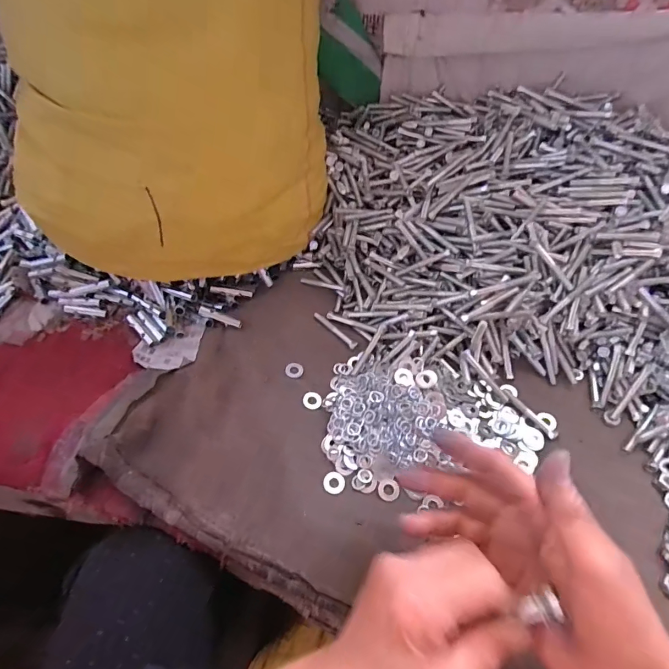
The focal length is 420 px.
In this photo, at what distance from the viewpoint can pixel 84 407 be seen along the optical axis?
1.216 ft

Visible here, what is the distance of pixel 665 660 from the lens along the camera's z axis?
19.3 centimetres

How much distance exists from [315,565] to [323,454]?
82 millimetres

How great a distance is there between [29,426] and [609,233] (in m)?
0.543

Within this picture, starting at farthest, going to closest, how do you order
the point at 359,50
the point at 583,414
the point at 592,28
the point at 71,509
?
the point at 359,50 > the point at 592,28 > the point at 583,414 > the point at 71,509

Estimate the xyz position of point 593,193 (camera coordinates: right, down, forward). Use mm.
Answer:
(254, -138, 406)

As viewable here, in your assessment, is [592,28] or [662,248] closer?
[662,248]

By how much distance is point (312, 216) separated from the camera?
17.81 inches

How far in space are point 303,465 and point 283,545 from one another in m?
0.061

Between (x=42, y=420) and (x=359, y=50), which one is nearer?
(x=42, y=420)

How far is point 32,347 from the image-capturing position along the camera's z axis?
0.417 meters

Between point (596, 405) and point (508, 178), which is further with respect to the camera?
point (508, 178)

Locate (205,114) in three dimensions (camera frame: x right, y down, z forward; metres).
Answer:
(-0.111, -0.190, 0.360)

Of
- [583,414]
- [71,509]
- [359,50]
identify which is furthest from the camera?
[359,50]

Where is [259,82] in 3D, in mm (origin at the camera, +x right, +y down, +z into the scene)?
(-66, -222, 367)

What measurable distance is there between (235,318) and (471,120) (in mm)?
347

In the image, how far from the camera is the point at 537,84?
0.467 metres

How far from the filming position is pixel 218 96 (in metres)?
0.360

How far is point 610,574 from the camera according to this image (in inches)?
7.72

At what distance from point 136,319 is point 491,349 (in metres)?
0.360

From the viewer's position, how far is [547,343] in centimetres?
39.3

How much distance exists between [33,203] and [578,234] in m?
0.540

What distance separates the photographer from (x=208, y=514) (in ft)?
1.068
